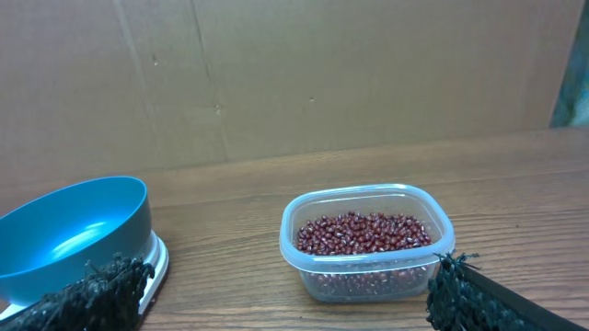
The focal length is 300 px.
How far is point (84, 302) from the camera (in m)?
0.067
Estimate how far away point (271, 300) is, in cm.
30.4
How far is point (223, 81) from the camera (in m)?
0.576
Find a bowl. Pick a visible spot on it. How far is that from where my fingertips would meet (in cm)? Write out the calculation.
Where the fingertips would meet: pixel (291, 273), depth ~ 9.5 cm
Bowl: pixel (381, 276), depth ~ 25.4 cm
Forward = object depth - fingertip depth = 25.4 - 9.5 = 15.9 cm
Right of the fingertips ~ 7.6 cm
Down from the fingertips ~ 6.1 cm
Total distance = sqrt(forward**2 + right**2 + down**2) = sqrt(15.9**2 + 7.6**2 + 6.1**2) = 18.6 cm
